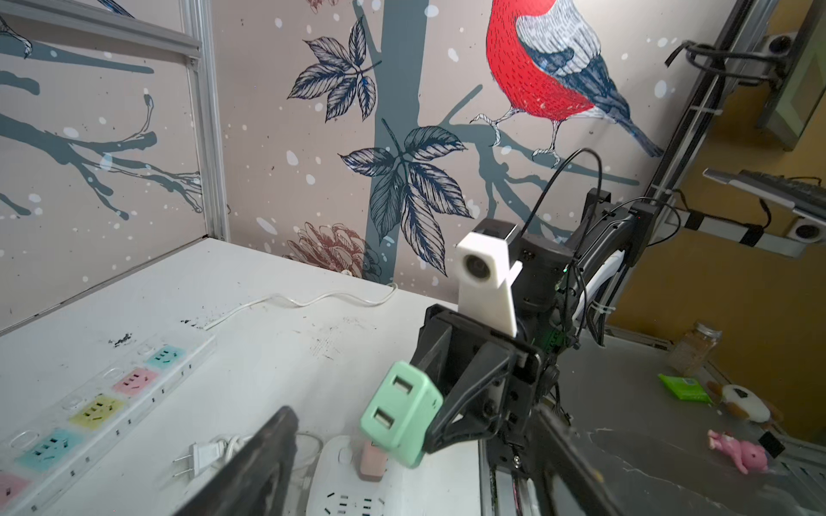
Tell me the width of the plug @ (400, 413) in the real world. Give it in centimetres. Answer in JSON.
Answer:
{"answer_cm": 3.4}
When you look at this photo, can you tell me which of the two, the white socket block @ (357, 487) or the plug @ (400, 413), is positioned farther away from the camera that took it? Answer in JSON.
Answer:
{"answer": "white socket block"}
